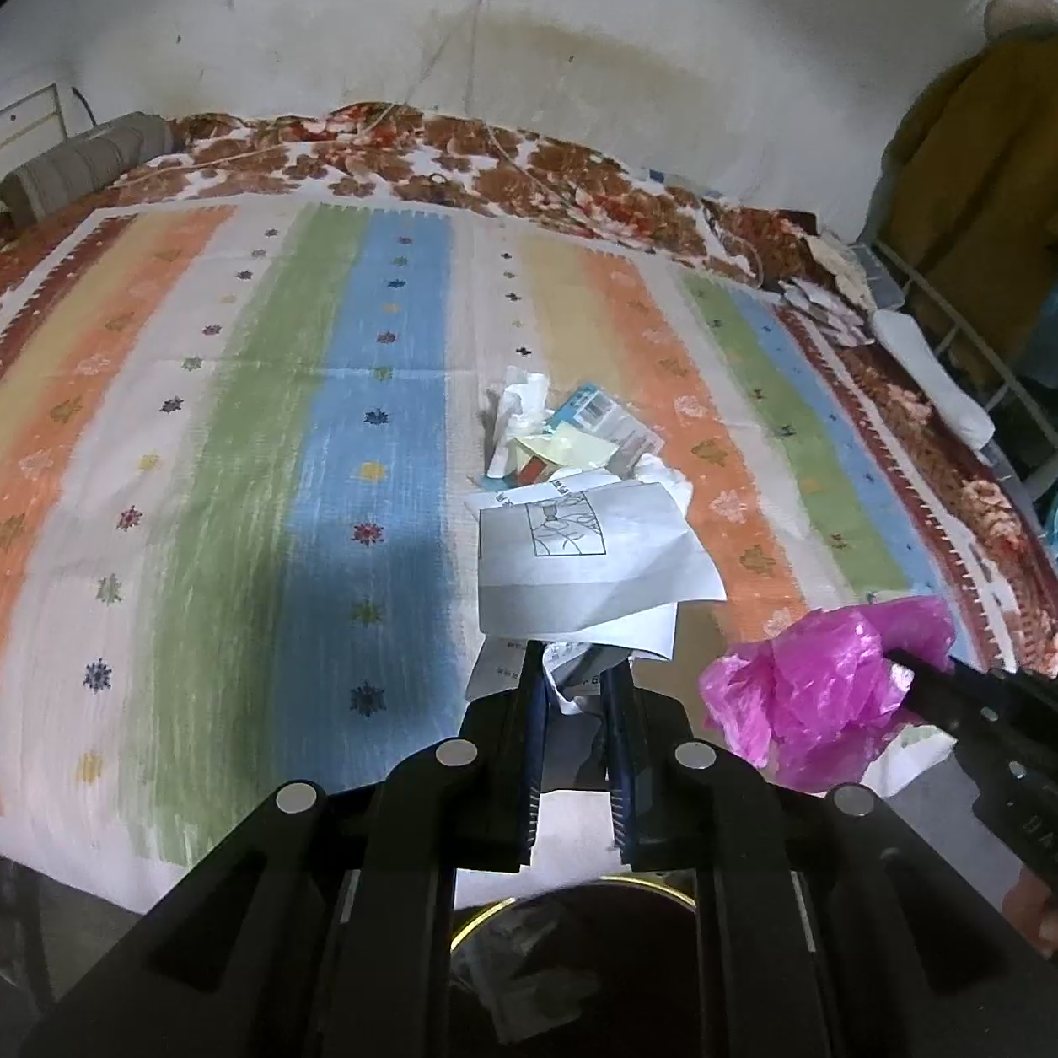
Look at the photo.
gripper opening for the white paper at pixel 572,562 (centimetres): 5.0
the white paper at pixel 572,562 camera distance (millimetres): 112
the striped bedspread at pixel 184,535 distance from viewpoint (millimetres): 286
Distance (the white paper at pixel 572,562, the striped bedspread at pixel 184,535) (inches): 12.7
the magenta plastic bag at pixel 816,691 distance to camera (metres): 0.150
